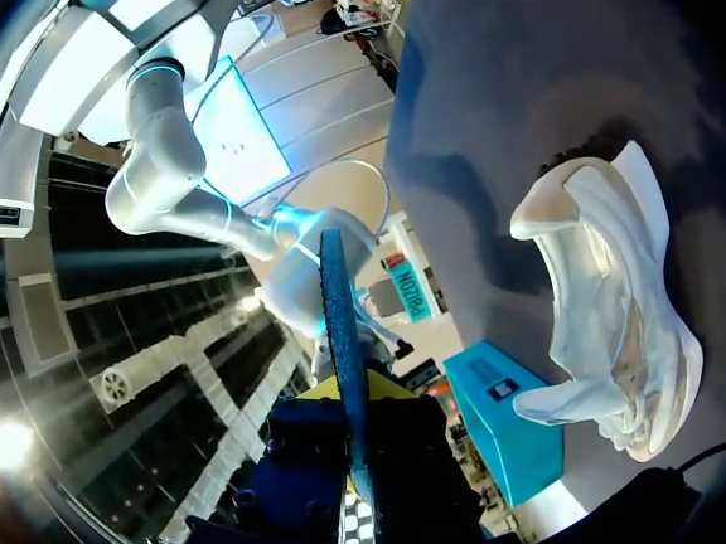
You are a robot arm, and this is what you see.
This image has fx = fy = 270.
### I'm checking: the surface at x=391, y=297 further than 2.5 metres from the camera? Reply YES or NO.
NO

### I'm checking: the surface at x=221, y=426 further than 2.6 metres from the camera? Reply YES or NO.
YES

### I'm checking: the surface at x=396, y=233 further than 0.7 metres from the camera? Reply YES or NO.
YES

